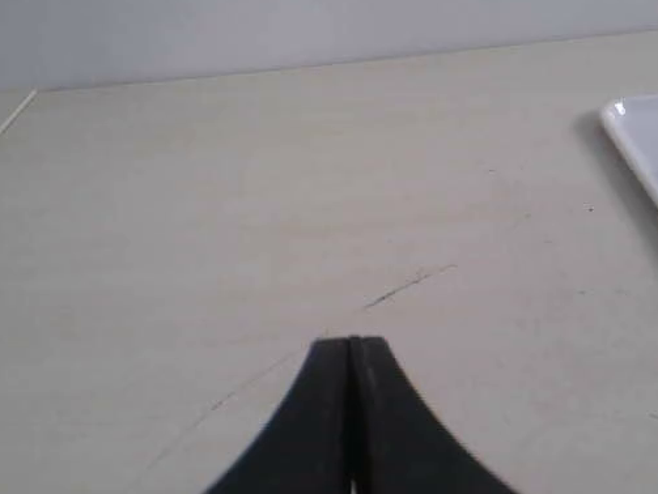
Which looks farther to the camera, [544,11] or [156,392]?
[544,11]

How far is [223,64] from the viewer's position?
673 mm

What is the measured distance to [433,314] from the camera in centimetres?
36.6

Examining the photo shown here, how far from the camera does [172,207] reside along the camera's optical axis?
487 mm

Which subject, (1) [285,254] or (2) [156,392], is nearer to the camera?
(2) [156,392]

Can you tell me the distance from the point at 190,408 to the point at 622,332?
0.23 meters

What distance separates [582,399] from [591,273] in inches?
3.60

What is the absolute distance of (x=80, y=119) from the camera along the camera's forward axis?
63.2 cm

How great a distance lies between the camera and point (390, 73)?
63.0cm

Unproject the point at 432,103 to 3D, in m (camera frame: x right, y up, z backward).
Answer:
(0.093, 0.128, -0.569)

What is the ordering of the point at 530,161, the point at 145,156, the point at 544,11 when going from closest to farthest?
the point at 530,161
the point at 145,156
the point at 544,11

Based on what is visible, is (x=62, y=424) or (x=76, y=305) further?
(x=76, y=305)

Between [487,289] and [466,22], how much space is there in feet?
1.23

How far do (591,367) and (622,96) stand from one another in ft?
1.00

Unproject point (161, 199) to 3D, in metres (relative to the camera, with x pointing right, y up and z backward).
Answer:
(-0.129, 0.037, -0.497)

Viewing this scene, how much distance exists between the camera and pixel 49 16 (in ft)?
2.09

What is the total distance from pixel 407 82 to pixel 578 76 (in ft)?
0.51

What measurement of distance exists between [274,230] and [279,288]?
6.1 cm

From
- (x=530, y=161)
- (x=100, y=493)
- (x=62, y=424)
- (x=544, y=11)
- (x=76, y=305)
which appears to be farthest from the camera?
(x=544, y=11)

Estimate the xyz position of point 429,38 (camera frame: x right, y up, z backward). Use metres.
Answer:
(0.105, 0.217, -0.658)

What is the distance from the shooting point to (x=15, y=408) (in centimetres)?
35.3

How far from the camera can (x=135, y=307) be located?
1.319 feet

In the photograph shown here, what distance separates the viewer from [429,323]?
361 mm
